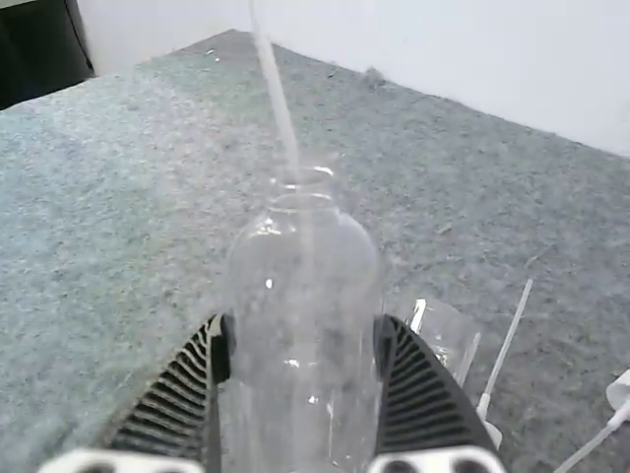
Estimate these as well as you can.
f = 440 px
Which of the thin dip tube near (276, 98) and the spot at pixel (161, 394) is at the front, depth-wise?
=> spot at pixel (161, 394)
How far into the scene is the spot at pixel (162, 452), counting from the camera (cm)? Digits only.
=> 7.8
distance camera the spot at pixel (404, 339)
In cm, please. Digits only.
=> 11.4
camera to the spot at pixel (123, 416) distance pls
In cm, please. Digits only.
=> 8.5
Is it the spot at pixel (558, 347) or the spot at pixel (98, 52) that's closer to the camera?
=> spot at pixel (558, 347)
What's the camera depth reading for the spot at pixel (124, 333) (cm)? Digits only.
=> 27.4
